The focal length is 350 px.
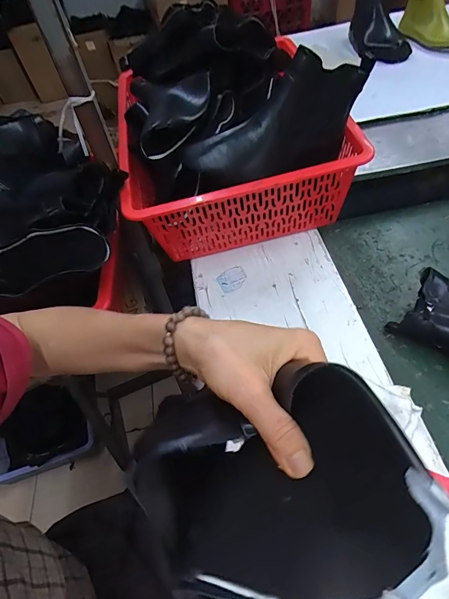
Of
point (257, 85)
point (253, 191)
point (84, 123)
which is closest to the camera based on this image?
point (253, 191)

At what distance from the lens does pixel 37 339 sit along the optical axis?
1.114 ft

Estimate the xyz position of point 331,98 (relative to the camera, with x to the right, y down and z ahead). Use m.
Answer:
(0.145, -0.269, 0.475)

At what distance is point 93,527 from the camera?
0.425 meters

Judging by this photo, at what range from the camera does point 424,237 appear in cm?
64.9

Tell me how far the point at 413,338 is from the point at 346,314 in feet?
0.343

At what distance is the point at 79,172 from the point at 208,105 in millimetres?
223

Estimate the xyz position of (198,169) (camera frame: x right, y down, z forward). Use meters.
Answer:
(-0.038, -0.190, 0.527)

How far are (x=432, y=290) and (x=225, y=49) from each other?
1.644 feet

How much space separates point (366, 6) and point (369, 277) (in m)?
0.857

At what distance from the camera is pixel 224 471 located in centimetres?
28.0

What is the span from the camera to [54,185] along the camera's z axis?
52.7 centimetres

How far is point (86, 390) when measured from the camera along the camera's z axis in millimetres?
1111

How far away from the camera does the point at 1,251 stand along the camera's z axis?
0.485 m

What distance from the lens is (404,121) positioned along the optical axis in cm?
82.4

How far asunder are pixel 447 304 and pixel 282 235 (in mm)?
278

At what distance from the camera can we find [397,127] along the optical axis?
80.7 centimetres

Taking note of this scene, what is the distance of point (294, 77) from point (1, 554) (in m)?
0.558

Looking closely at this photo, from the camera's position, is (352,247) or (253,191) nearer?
(253,191)

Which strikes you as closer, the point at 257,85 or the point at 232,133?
the point at 232,133

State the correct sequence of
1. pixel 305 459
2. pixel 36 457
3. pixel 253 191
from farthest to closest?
pixel 36 457 > pixel 253 191 > pixel 305 459

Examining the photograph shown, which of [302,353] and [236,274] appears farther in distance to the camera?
[236,274]

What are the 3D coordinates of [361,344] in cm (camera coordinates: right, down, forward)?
(19.0, 6.3, 48.0)
